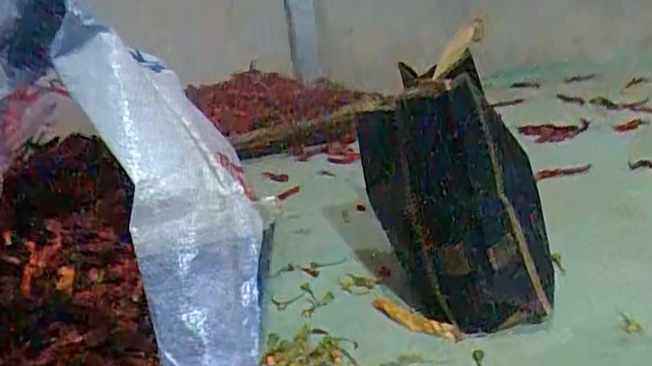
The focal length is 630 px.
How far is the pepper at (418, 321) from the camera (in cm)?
67.5
